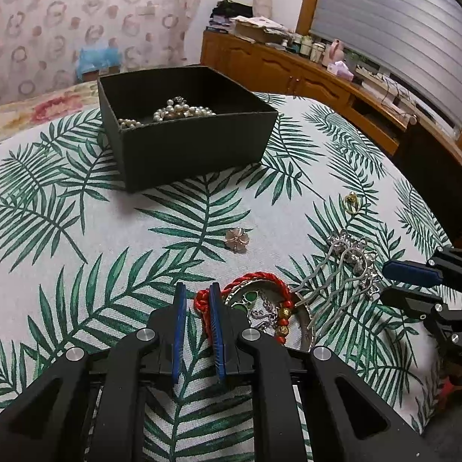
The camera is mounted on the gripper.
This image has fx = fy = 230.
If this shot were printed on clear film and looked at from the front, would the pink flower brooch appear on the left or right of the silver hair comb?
Left
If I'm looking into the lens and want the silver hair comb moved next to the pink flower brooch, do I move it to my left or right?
Right
